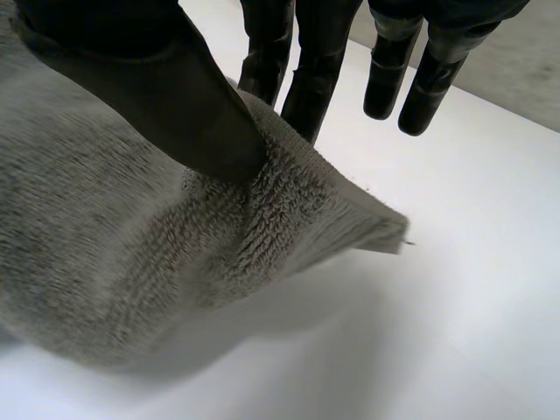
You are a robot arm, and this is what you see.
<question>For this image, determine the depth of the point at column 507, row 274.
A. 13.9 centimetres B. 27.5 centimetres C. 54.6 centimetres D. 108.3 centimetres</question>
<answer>B.</answer>
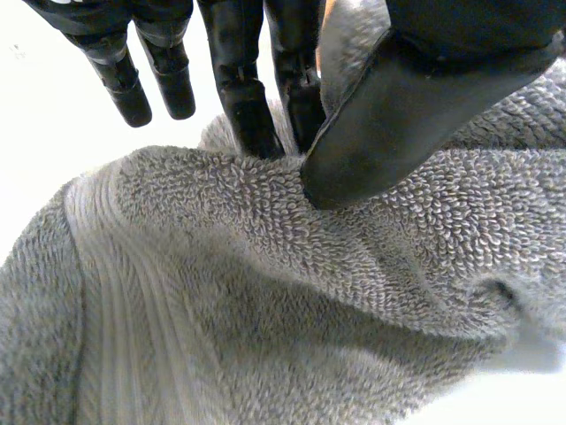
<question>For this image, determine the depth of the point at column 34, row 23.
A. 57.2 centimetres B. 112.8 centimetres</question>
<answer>A.</answer>
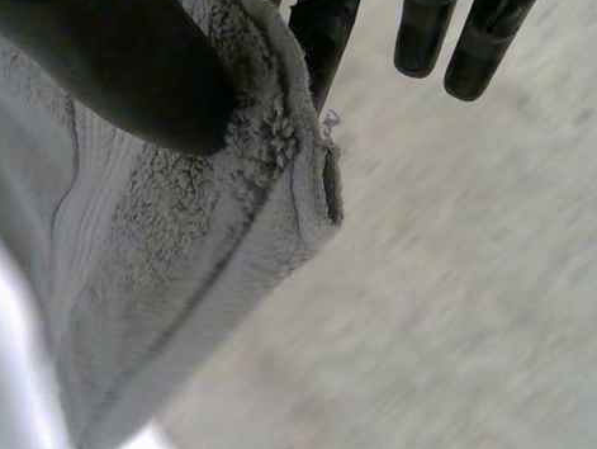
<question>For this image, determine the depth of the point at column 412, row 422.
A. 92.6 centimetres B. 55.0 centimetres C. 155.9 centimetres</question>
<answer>B.</answer>
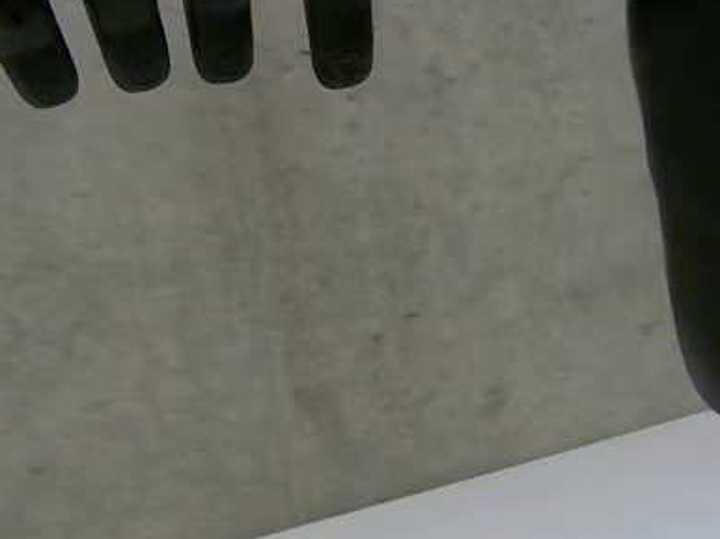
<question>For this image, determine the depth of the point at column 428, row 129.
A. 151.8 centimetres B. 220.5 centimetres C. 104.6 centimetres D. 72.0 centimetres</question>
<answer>D.</answer>
